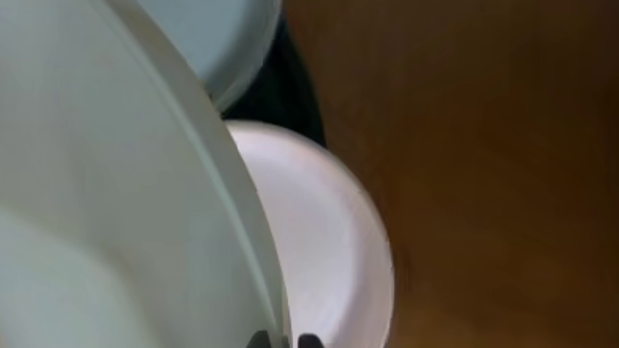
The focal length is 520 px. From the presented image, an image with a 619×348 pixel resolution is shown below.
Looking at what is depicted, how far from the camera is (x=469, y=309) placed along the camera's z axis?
1.399 feet

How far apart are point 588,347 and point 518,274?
121 mm

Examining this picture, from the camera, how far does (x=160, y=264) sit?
4.83 inches

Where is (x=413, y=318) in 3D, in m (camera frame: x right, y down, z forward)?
(0.079, 0.111, 0.397)

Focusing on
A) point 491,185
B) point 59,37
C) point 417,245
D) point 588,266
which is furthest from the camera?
point 588,266

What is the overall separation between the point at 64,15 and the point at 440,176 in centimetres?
35.3

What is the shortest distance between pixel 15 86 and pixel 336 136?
27.4 centimetres

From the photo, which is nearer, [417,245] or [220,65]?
[220,65]

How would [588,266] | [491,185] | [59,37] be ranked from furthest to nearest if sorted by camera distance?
[588,266]
[491,185]
[59,37]

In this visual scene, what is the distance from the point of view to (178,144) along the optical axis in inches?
4.48

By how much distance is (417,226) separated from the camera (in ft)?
1.327

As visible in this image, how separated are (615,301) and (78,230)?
1.814 ft

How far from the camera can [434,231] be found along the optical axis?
413 millimetres

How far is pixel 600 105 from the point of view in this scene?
53.8 centimetres

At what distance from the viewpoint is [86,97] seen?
11.3 cm

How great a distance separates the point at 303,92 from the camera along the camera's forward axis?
13.31 inches

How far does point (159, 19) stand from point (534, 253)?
37.5 centimetres

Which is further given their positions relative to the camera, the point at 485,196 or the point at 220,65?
the point at 485,196

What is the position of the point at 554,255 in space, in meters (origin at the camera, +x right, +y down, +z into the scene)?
(0.226, 0.075, 0.485)

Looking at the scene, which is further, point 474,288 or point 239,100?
point 474,288

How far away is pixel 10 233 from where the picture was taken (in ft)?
0.419

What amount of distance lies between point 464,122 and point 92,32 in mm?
375

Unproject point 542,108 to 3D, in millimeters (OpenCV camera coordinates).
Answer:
(218, -62, 491)
